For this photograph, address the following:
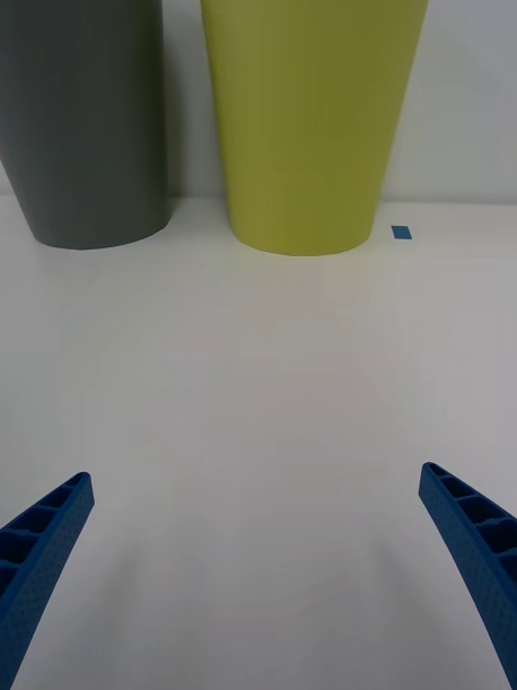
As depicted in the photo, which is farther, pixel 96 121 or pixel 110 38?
pixel 96 121

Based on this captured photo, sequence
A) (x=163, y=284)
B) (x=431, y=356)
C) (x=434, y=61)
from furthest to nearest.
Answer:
(x=434, y=61) > (x=163, y=284) > (x=431, y=356)

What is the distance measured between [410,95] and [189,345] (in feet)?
1.331

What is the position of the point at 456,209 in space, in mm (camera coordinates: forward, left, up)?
(558, -250, 171)

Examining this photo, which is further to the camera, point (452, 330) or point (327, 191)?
point (327, 191)

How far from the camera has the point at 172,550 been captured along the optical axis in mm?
198

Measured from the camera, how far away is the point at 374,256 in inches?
17.59

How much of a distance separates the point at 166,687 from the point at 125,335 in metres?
0.232

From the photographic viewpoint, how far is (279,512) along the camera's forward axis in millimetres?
214

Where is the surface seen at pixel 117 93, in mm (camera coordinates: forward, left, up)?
(386, 122, 219)

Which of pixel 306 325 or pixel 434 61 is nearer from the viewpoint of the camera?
pixel 306 325

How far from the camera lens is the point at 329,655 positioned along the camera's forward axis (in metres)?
0.164

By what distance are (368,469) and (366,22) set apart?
0.309m

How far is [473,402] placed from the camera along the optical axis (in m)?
0.275

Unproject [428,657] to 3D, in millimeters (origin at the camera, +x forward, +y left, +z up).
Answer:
(164, -64, -118)

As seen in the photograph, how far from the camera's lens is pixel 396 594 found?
182 mm

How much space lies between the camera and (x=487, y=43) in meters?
0.474

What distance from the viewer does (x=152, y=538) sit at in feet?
0.667

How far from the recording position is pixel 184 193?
1.969 feet

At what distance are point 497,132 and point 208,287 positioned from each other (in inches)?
15.96

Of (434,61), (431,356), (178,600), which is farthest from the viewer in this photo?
(434,61)

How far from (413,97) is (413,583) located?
51.5cm
